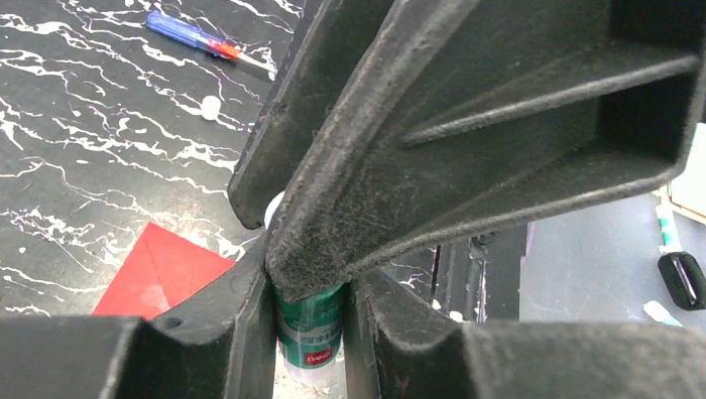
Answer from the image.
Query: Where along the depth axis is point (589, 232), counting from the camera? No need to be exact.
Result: 681 millimeters
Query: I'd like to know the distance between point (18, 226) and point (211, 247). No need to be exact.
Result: 178 millimeters
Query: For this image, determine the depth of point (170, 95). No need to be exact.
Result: 496 millimeters
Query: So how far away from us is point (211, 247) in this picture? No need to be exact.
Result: 444 millimeters
